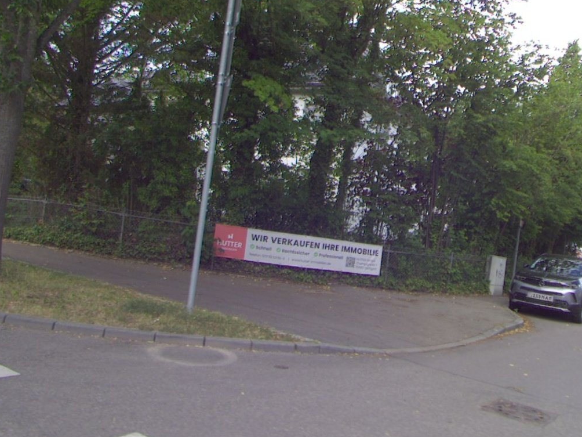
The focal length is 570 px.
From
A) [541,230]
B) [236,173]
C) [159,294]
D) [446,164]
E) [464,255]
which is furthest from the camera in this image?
[541,230]

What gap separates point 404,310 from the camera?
1097 centimetres

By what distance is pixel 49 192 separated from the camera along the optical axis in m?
16.9

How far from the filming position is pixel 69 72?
16.6m

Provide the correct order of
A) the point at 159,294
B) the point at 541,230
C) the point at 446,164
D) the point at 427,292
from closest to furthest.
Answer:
1. the point at 159,294
2. the point at 427,292
3. the point at 446,164
4. the point at 541,230

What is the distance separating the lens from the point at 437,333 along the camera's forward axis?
29.9 feet

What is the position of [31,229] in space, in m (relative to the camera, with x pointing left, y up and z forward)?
(5.91, -0.25, 14.25)

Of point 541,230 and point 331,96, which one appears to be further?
point 541,230

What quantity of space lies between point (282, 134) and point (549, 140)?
368 inches

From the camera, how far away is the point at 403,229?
14243 mm

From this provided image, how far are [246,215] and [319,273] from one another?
2144mm

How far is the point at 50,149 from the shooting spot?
1669 centimetres

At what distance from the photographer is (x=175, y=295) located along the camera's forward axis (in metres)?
9.31

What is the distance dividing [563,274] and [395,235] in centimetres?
425

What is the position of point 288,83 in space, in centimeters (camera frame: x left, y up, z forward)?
(1, 287, 1289)

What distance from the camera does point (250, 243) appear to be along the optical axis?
1307 cm

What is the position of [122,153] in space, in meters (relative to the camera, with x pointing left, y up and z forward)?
(4.33, 1.62, 15.80)

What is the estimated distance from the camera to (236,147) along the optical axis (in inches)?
519

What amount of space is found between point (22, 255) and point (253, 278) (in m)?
4.52

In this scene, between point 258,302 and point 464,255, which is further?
point 464,255

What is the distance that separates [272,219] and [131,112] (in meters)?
4.06

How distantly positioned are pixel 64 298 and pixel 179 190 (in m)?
9.07
